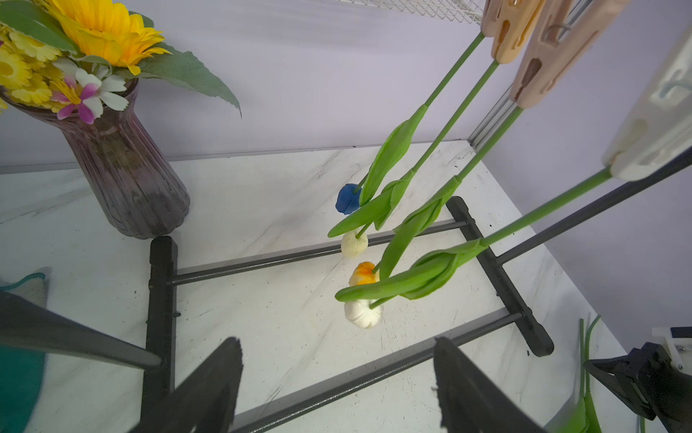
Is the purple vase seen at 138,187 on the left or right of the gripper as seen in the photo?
left
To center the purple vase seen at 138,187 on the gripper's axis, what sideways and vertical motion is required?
left: 253 mm / down: 21 mm
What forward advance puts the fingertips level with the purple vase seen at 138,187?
~223 mm
